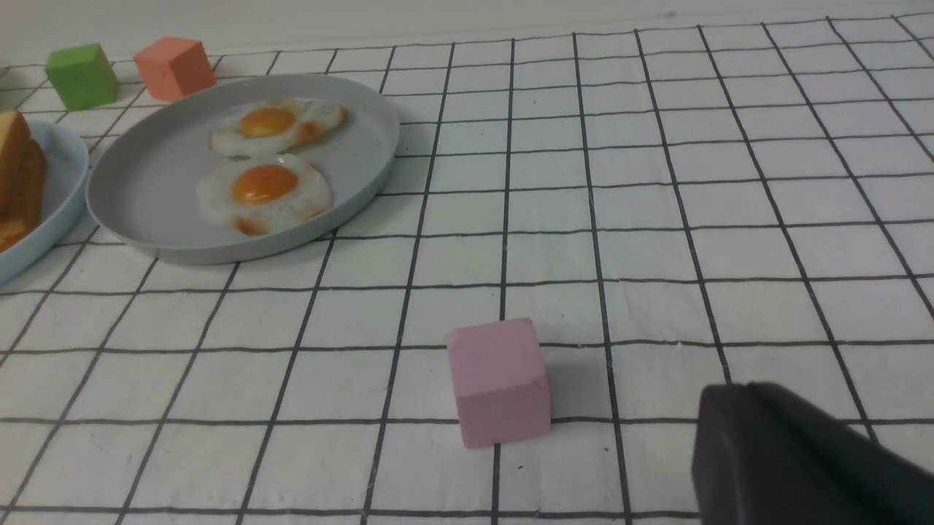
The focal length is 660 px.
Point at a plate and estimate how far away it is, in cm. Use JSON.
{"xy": [154, 165], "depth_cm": 43.1}
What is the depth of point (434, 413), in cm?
27.8
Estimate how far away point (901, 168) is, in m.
0.370
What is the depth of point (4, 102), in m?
0.525
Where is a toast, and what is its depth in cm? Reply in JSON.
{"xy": [20, 217], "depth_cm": 37.1}
